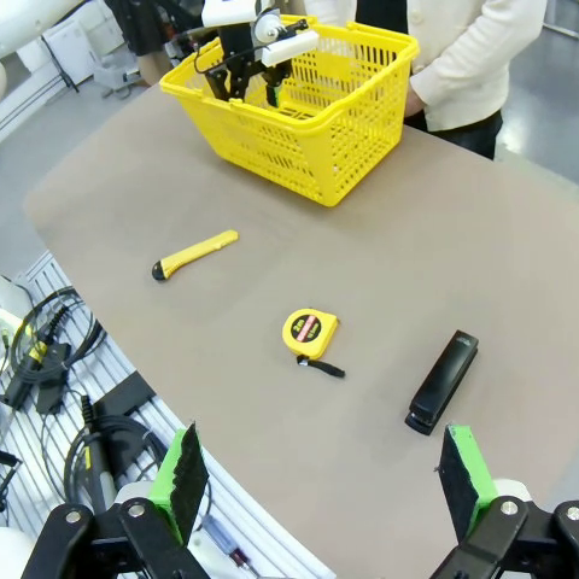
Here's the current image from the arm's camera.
What's the overall length of the stapler? (in mm) Roughly is fine. Answer: 121
